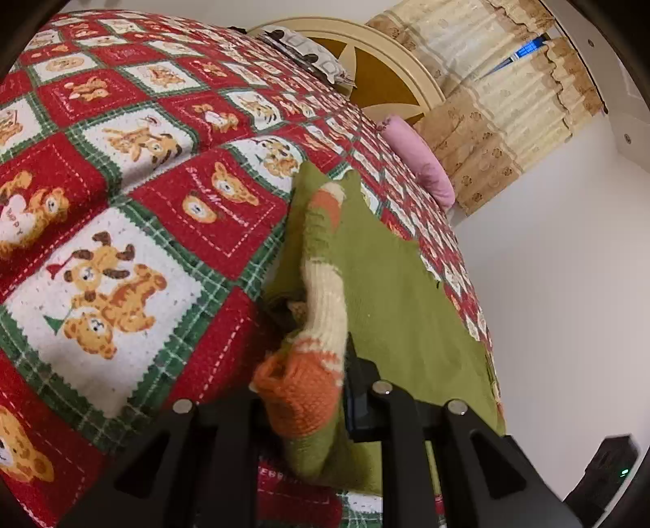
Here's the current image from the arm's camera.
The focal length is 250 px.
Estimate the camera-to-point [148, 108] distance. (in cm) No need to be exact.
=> 13
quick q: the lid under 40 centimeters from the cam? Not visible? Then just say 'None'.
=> None
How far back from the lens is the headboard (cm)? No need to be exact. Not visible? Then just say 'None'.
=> 111
